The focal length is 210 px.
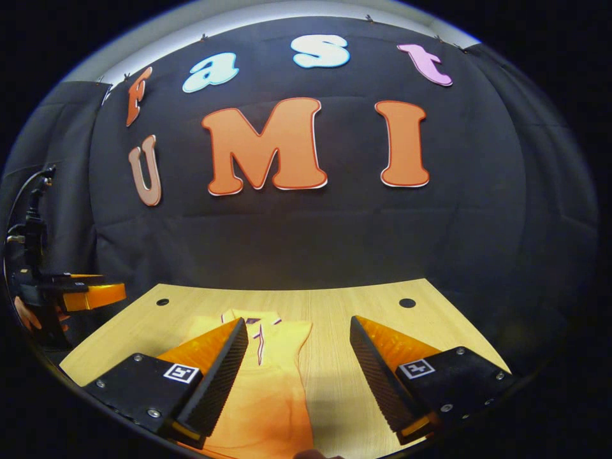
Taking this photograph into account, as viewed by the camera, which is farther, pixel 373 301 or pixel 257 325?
pixel 373 301

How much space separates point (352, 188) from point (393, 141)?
0.21 meters

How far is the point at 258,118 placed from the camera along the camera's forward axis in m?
0.50

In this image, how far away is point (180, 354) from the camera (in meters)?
0.08

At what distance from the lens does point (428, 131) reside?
0.48 meters

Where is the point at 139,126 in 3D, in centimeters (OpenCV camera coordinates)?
(-62.4, -46.1, 48.7)

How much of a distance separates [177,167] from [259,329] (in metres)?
0.62

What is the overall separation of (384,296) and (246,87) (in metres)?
0.88

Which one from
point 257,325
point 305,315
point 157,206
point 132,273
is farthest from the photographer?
point 132,273

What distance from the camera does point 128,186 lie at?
22.12 inches

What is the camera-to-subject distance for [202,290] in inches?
27.16

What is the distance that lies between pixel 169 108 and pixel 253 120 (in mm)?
364

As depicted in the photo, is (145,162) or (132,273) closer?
(145,162)

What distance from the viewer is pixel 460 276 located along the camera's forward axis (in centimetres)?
65.0

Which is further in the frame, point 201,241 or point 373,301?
point 201,241

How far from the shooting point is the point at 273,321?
49.0cm

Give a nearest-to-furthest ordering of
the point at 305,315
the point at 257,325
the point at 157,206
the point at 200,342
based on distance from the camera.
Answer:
1. the point at 200,342
2. the point at 257,325
3. the point at 305,315
4. the point at 157,206

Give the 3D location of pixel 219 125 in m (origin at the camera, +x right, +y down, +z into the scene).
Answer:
(-0.255, -0.361, 0.507)

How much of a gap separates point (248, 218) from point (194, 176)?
246 mm

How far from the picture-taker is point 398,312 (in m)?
0.49

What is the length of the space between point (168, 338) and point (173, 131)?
0.74 m

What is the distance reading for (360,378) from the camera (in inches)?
10.93

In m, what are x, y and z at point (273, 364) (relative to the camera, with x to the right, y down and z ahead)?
(-0.060, 0.314, 0.328)
